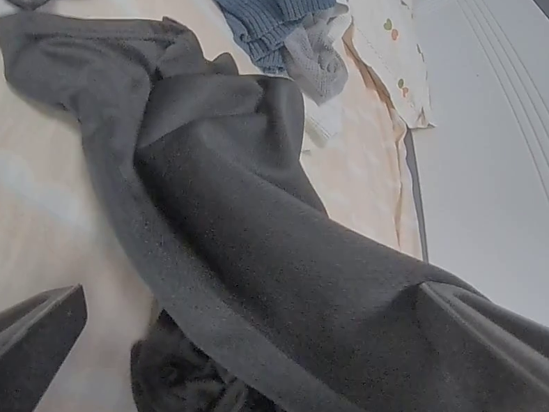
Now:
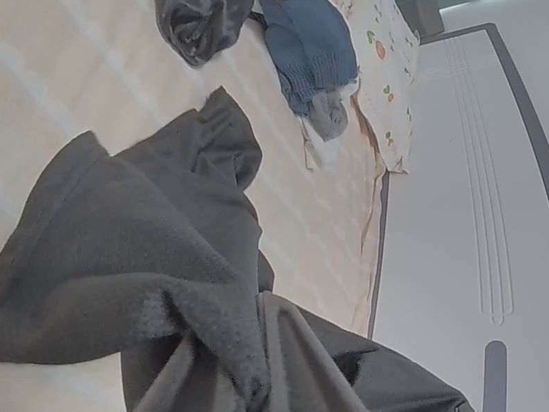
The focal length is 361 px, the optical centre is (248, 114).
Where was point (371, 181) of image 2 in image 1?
[392, 146]
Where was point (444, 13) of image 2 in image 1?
out of view
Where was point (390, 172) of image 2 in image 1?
[412, 130]
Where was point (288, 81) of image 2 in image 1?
[242, 23]
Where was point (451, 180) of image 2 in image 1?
[493, 125]
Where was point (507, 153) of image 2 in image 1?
out of view
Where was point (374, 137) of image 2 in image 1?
[383, 89]
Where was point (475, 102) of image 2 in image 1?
[494, 24]
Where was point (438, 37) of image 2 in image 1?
out of view
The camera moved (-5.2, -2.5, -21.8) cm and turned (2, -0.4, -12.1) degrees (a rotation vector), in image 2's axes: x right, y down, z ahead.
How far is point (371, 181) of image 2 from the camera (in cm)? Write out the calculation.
In image 1: (392, 146)
Lens distortion: too large to triangulate
Depth ≈ 90.1 cm
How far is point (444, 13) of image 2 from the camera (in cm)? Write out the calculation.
In image 1: out of view, so can't triangulate
Depth ≈ 153.9 cm
